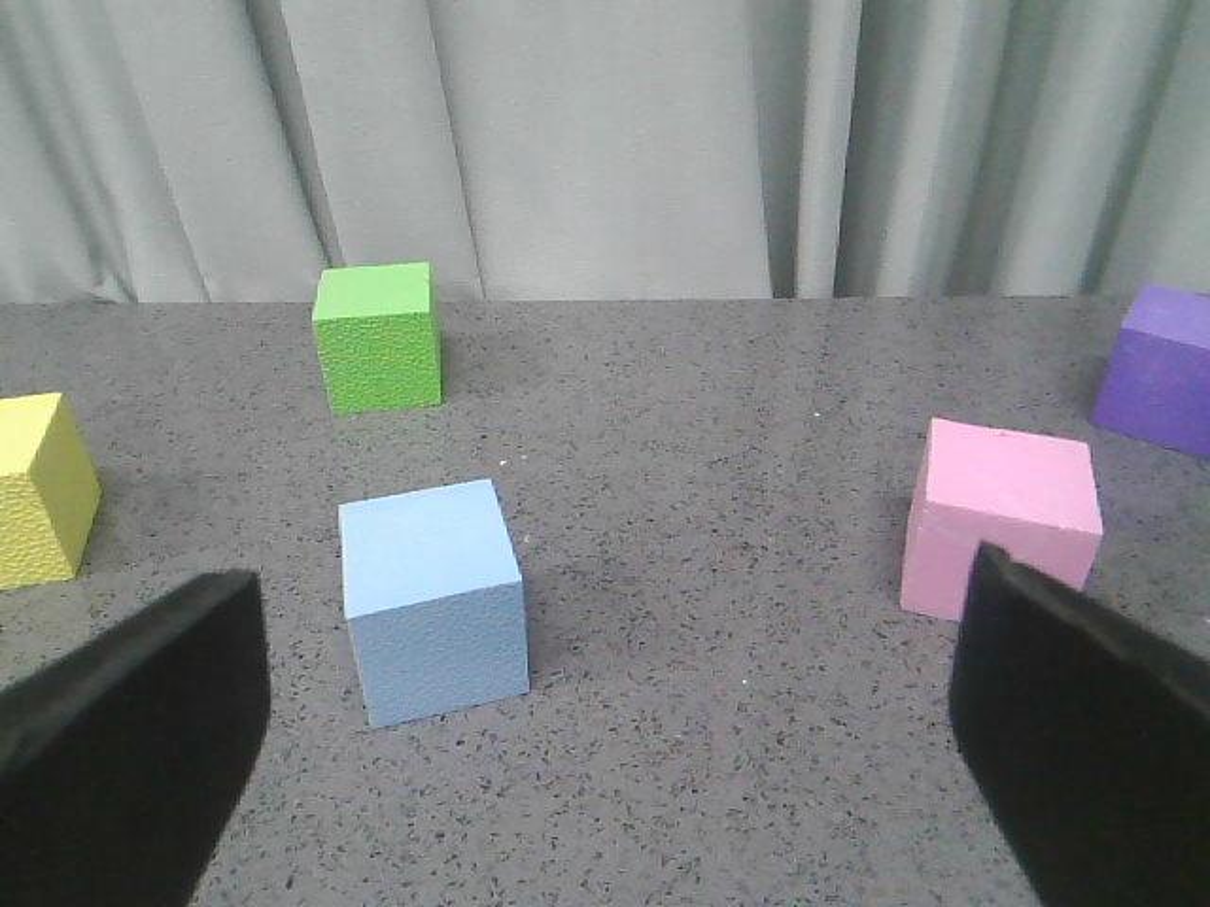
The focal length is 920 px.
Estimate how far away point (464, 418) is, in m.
0.514
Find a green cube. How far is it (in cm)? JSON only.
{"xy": [375, 310], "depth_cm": 49.0}
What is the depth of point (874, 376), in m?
0.545
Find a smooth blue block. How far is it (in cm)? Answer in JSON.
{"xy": [435, 599], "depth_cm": 31.8}
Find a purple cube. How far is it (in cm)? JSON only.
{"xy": [1158, 378], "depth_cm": 46.9}
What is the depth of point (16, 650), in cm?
37.9
